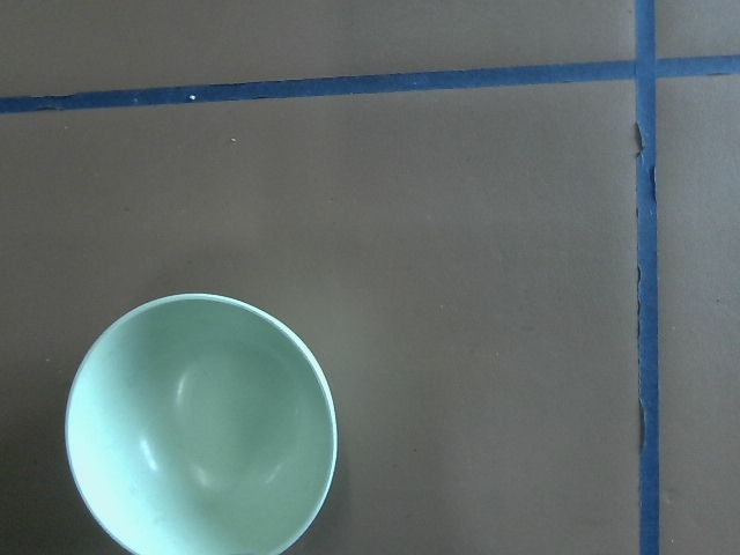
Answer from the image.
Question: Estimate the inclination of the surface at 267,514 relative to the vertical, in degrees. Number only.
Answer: 31

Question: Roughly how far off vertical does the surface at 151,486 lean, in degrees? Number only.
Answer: 38

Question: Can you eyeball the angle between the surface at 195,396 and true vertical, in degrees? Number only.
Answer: 85

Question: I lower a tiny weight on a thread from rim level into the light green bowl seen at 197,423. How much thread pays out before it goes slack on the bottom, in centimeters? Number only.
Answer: 4.2

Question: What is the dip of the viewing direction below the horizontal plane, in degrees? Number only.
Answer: 84

